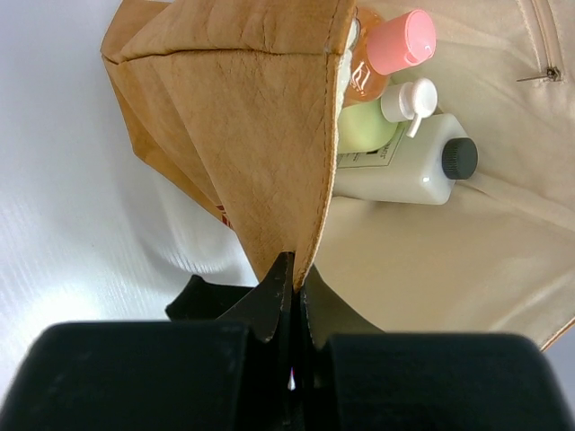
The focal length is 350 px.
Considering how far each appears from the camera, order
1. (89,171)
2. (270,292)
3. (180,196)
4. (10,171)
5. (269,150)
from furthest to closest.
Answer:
(180,196)
(89,171)
(10,171)
(269,150)
(270,292)

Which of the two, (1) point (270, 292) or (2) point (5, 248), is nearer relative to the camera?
(1) point (270, 292)

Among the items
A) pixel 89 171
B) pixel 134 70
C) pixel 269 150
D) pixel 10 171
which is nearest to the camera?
pixel 269 150

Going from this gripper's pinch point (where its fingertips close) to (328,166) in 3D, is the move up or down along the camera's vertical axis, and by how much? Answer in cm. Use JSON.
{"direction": "up", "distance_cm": 3.4}

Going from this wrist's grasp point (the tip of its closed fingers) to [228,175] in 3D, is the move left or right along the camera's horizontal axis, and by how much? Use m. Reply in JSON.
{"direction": "left", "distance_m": 0.029}

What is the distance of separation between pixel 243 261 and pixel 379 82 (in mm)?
230

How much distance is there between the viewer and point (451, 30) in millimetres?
236

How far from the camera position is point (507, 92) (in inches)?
10.08

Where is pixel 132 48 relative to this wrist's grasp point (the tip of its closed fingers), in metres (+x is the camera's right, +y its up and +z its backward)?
(-0.093, 0.116, -0.052)

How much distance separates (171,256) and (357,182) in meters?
0.199

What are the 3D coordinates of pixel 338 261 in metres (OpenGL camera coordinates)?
(0.048, -0.047, -0.366)

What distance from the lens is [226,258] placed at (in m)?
0.366

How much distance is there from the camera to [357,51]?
21.7 centimetres

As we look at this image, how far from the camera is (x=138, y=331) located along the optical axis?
34 mm

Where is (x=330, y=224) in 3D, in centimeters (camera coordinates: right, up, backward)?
(4.3, -0.9, -39.5)

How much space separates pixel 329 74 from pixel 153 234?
272 millimetres

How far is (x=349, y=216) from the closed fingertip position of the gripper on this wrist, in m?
0.250

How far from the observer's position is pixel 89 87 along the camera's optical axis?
0.916ft

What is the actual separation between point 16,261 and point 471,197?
0.380 metres

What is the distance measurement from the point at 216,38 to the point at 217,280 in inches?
10.84

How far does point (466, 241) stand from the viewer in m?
0.299

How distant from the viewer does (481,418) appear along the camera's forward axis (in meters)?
0.029

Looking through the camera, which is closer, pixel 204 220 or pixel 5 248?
pixel 5 248

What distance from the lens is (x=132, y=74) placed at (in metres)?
0.215

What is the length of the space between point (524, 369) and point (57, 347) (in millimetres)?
44

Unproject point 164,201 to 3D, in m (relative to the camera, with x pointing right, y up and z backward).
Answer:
(-0.117, 0.013, -0.323)
